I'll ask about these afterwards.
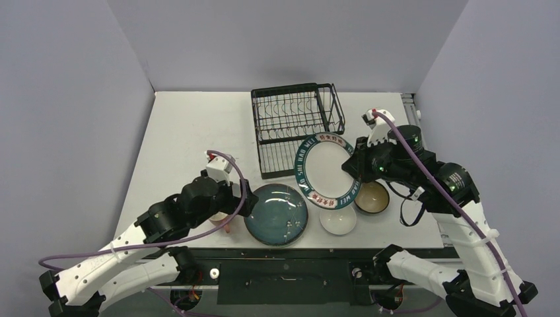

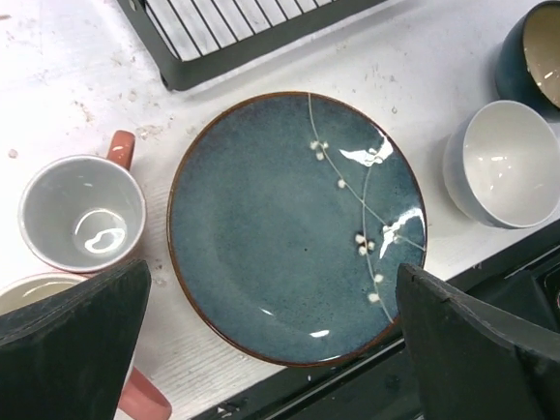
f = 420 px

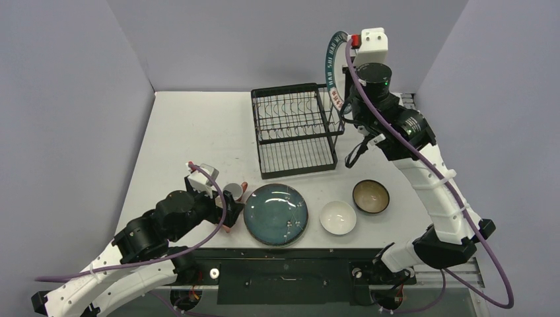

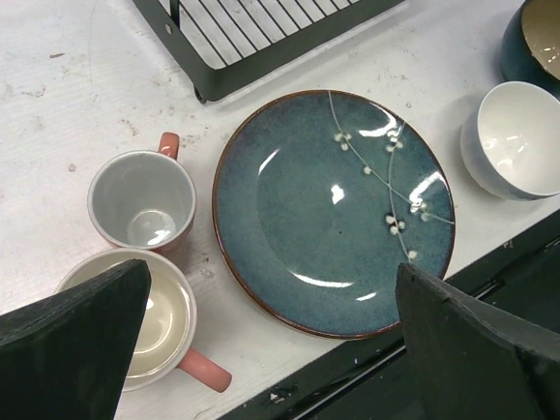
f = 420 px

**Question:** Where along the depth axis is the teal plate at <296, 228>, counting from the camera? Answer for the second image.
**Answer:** 33.9cm

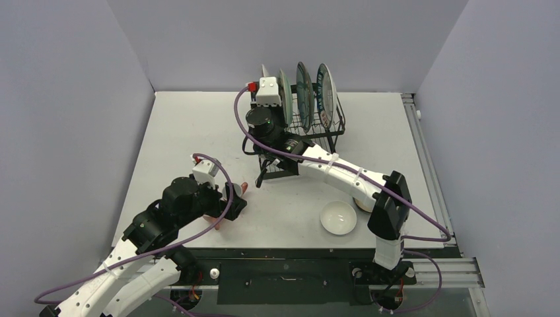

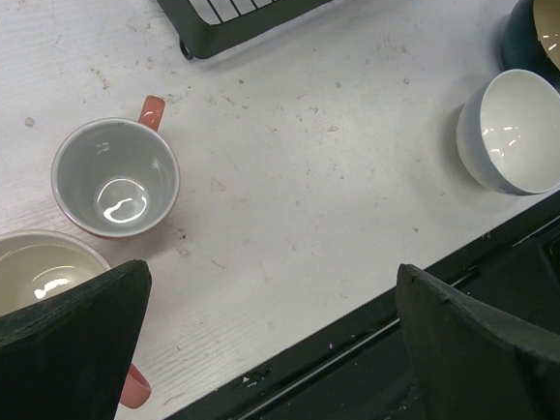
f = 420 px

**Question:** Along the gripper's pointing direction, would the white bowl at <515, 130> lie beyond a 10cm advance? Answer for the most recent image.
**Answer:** Yes

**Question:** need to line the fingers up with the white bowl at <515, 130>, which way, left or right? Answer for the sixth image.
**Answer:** Right

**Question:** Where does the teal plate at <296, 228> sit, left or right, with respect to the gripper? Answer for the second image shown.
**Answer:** Right

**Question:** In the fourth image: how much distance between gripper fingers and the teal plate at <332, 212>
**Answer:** 22.1cm

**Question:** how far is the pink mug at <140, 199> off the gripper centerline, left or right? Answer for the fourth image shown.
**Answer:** Left by 11.2cm

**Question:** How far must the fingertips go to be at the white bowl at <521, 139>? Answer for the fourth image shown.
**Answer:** 39.6cm

